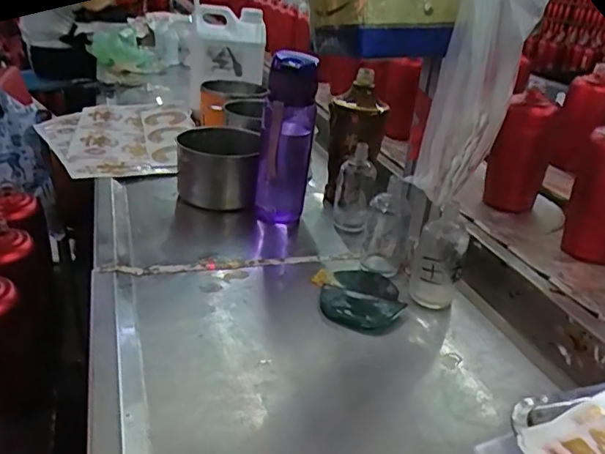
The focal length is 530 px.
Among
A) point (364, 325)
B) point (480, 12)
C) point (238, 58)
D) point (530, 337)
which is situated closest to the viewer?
point (480, 12)

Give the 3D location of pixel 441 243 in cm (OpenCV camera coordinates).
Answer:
(15.2, 1.8, 58.5)

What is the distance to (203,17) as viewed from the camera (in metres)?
1.01

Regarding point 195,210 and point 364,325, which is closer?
point 364,325

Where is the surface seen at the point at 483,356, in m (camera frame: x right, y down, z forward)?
(0.182, 0.131, 0.540)

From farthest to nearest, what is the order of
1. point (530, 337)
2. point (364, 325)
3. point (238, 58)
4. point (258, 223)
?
point (238, 58) → point (258, 223) → point (530, 337) → point (364, 325)

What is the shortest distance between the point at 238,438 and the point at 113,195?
0.41 m

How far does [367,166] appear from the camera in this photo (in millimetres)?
729

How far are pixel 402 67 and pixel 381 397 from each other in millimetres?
741

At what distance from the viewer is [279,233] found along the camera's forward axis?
0.72 meters

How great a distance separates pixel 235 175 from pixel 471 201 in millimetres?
358

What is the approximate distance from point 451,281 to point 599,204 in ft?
0.70

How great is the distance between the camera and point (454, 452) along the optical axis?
16.80 inches

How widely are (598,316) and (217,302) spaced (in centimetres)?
40.5

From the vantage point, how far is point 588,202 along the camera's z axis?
656 millimetres

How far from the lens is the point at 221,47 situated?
101.6cm

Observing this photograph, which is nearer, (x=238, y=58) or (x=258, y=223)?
(x=258, y=223)

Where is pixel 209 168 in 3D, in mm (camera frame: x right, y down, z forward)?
(-130, -82, 745)

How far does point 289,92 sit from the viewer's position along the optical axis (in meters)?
0.66

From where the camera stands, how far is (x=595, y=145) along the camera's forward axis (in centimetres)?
63.4

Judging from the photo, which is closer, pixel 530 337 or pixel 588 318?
pixel 588 318

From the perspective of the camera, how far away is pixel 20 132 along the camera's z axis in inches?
36.93

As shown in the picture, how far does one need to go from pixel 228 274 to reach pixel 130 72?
0.74 meters
